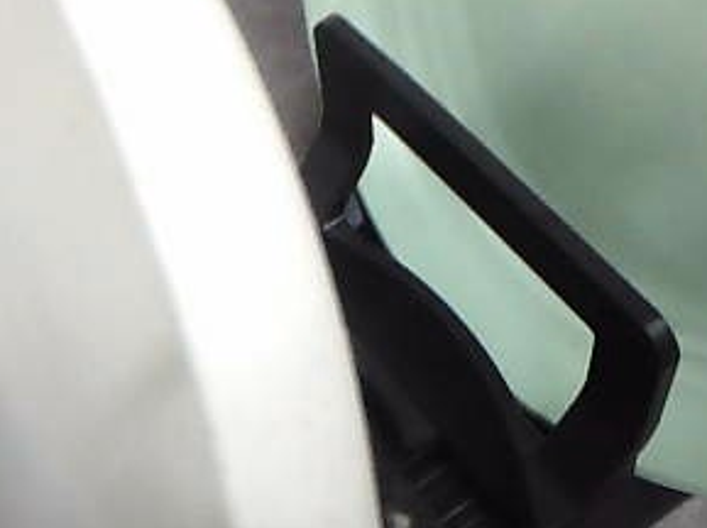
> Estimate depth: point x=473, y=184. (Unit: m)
0.216
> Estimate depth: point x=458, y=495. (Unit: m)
0.237
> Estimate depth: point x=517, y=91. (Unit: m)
0.260
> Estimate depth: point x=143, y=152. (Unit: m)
0.078
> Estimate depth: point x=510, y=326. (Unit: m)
0.250
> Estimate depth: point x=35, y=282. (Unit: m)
0.179
